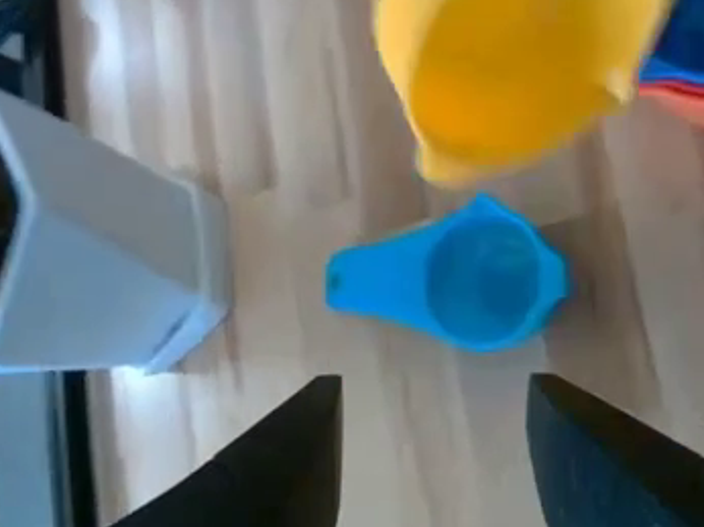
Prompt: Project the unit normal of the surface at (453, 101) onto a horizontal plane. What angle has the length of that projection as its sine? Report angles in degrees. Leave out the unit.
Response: 68

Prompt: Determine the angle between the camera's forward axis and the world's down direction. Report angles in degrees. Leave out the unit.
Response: 34

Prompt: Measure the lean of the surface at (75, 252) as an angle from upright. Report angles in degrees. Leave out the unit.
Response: 3

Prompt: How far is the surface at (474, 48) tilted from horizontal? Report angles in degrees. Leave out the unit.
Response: 77

